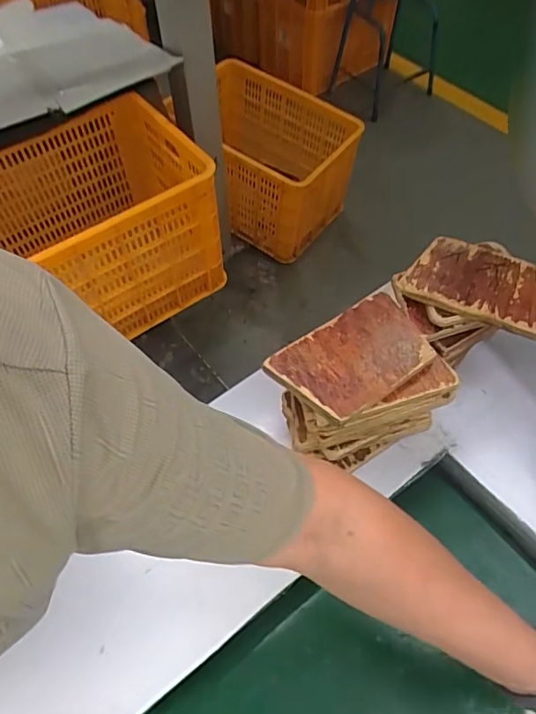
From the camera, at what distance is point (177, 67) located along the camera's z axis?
1550 millimetres

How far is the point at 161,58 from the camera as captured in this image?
148.4 centimetres

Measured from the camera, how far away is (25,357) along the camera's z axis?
18.5 cm

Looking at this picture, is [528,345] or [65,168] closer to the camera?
[528,345]

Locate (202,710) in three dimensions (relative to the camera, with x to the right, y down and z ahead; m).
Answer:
(-0.072, 0.386, 0.559)

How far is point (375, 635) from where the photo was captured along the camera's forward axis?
604 mm

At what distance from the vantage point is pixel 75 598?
0.573 m

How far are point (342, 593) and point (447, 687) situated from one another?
11.79 inches

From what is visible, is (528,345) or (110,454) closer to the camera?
(110,454)

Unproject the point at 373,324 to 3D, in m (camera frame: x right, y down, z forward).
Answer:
(0.125, -0.038, 0.606)

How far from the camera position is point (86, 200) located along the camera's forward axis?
1613mm

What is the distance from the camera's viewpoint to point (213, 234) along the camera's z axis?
1356 mm

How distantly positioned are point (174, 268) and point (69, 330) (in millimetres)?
1169

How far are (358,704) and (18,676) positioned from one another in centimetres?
36.8

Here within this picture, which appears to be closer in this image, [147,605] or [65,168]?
[147,605]

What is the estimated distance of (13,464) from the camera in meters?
0.182

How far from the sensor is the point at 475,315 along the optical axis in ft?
2.026

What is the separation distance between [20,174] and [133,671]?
1.369 metres

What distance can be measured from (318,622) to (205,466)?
0.443 meters

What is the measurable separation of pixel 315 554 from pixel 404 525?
0.076 metres

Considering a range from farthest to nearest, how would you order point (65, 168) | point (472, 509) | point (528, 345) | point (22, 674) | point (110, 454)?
point (65, 168)
point (528, 345)
point (472, 509)
point (22, 674)
point (110, 454)

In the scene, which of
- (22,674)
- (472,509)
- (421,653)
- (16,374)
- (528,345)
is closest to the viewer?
(16,374)

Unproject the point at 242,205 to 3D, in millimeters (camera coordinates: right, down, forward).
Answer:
(-101, -609, 2062)
